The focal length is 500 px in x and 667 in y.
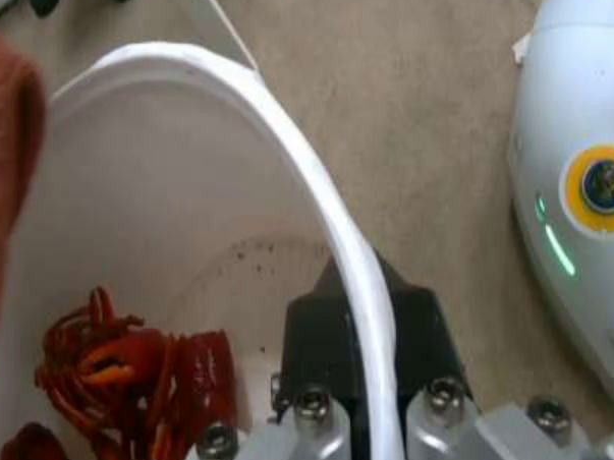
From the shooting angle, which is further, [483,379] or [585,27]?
[483,379]

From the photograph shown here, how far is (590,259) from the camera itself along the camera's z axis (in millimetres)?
586

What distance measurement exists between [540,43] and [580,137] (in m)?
0.13

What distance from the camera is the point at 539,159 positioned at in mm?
653

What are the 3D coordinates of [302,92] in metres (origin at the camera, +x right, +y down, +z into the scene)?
(-0.008, -0.230, 1.103)

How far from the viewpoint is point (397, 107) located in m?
1.01

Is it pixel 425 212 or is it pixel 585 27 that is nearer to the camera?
pixel 585 27

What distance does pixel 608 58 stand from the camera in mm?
622

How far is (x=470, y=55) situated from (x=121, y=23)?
3.111 feet

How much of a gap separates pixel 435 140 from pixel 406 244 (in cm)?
16.8

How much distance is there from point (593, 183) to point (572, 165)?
31 mm

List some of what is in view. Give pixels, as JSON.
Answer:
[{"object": "shrimp", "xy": [120, 382]}]

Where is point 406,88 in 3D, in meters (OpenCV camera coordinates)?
(0.207, -0.219, 1.019)

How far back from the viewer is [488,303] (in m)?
0.84

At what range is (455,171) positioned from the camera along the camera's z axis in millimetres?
930

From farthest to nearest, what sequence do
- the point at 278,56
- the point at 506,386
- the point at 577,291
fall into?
the point at 278,56 → the point at 506,386 → the point at 577,291

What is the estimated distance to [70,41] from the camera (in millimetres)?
1445

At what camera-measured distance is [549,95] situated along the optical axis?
651 millimetres
